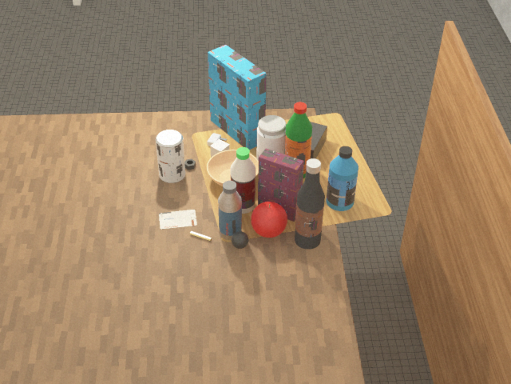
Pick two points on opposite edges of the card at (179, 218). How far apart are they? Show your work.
Actual size ≈ 8.2 cm
Edges: (160, 221), (195, 217)
Size in the image = sqrt((195 - 160)^2 + (221 - 217)^2) = 35 px
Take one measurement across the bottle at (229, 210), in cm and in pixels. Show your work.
Actual size ≈ 5.1 cm
Edges: (218, 210), (241, 210)
Size in the image = 241 - 218 = 23 px
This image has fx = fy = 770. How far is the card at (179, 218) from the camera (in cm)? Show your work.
Depth = focal length * actual size / size in the image = 770 * 8.2 / 35 = 180.4 cm
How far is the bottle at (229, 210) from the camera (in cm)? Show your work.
Depth = focal length * actual size / size in the image = 770 * 5.1 / 23 = 170.7 cm
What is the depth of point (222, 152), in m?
1.926
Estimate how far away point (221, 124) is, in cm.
204.6
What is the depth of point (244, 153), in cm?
172.6
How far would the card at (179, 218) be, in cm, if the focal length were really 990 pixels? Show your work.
Depth = focal length * actual size / size in the image = 990 * 8.2 / 35 = 231.9 cm
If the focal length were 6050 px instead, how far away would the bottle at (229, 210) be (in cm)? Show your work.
Depth = focal length * actual size / size in the image = 6050 * 5.1 / 23 = 1341.5 cm
